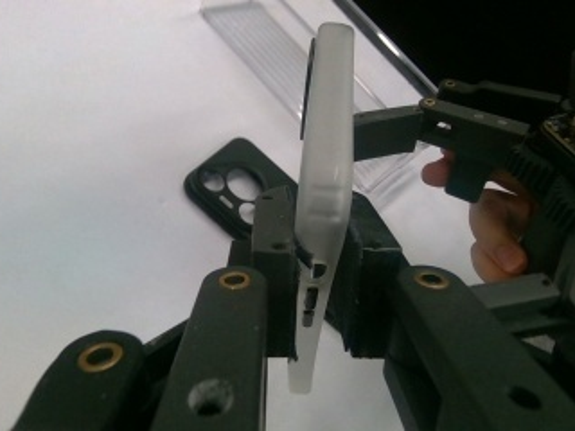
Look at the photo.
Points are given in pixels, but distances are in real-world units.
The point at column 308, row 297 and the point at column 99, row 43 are 301 millimetres apart.
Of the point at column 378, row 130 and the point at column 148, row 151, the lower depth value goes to the point at column 378, row 130.
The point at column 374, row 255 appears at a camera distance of 78 millimetres.
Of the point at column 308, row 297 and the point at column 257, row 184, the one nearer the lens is the point at column 308, row 297.
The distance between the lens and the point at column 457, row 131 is 185 millimetres.
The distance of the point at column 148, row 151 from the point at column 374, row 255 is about 232 millimetres.
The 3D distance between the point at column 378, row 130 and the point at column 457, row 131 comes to 36 millimetres.
